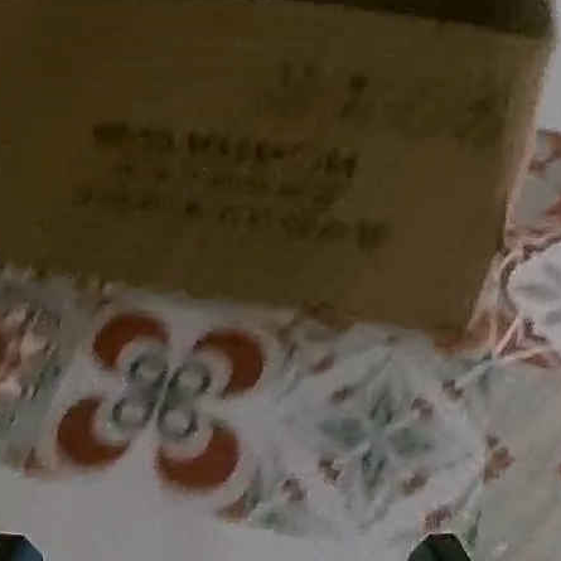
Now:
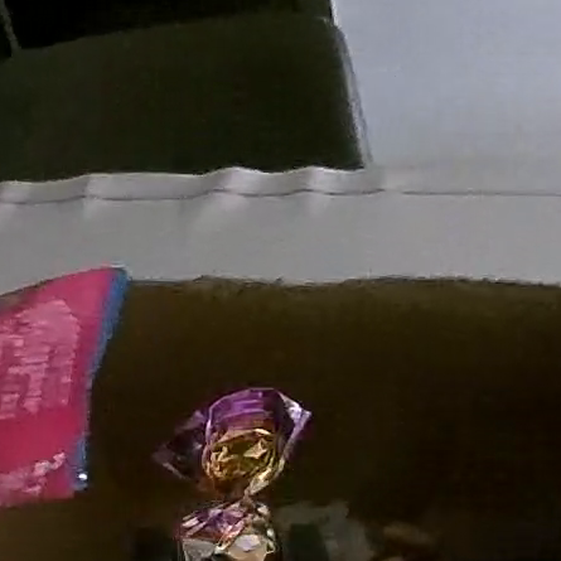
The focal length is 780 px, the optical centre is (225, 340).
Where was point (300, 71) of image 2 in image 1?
out of view
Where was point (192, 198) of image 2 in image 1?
out of view
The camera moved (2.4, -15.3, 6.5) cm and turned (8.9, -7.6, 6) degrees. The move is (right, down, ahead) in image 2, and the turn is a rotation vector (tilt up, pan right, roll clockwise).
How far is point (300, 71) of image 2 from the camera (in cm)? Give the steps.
Match in image 1: out of view, so can't triangulate
Estimated depth: about 64.4 cm
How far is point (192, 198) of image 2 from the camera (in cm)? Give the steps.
Match in image 1: out of view, so can't triangulate
Estimated depth: about 64.6 cm
